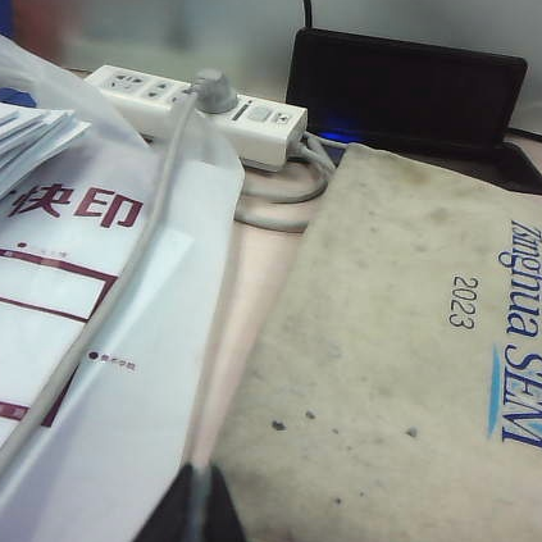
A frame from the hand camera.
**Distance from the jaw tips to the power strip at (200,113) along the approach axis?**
around 0.39 meters

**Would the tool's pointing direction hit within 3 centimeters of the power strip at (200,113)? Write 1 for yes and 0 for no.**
0

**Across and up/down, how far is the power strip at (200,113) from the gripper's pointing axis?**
left: 0.04 meters / down: 0.06 meters

